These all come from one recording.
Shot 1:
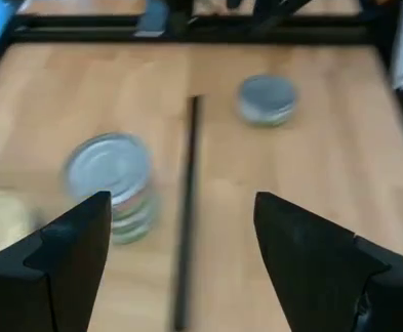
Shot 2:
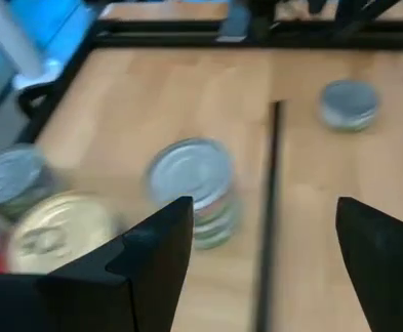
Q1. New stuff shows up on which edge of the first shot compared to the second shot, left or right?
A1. Right

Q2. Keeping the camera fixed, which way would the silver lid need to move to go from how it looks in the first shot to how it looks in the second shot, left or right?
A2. Right

